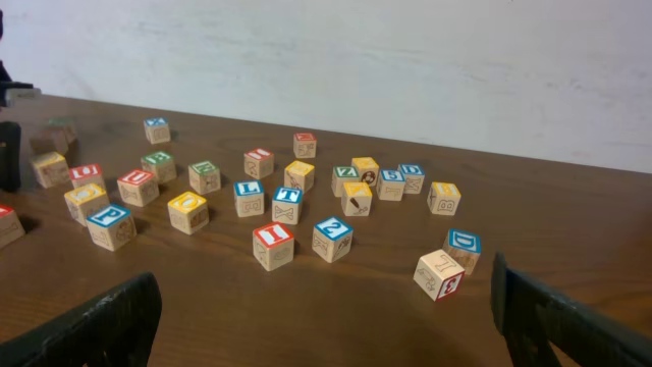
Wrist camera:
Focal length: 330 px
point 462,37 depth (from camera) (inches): 20.4
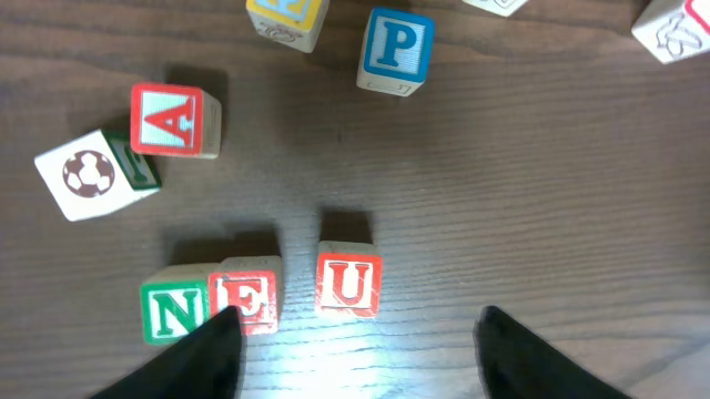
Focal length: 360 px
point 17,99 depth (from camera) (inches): 6.9
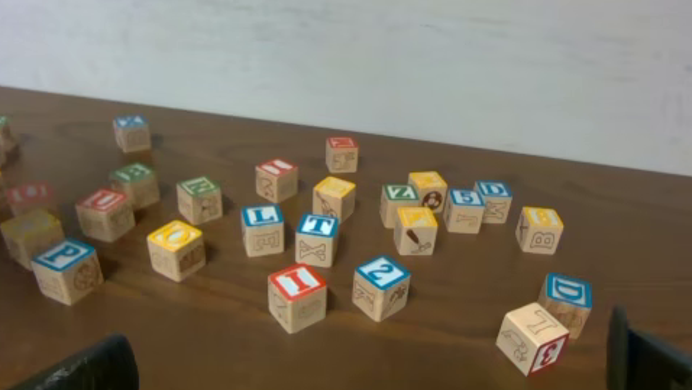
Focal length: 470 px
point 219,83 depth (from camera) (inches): 24.8
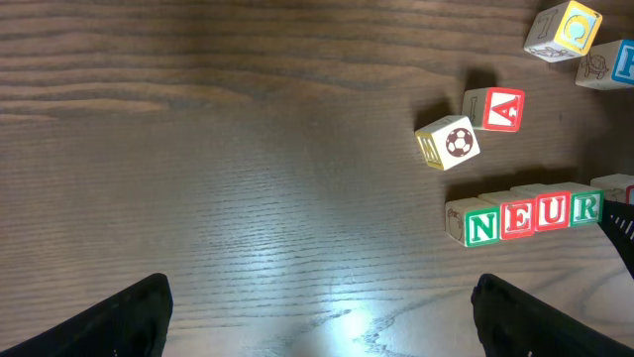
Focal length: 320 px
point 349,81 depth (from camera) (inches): 9.6
